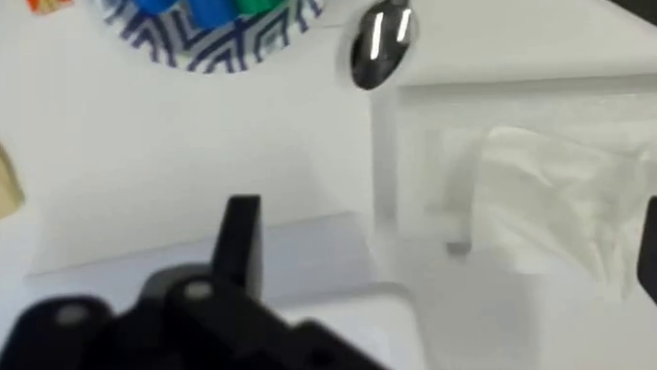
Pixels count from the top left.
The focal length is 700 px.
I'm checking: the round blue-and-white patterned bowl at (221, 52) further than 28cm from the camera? yes
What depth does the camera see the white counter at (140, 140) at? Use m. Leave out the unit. 0.510
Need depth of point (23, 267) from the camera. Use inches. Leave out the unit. 22.6
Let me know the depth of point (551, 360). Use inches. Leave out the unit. 25.0
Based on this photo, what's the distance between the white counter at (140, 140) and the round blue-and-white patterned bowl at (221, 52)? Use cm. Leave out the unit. 11.4
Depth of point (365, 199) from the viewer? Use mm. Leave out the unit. 539
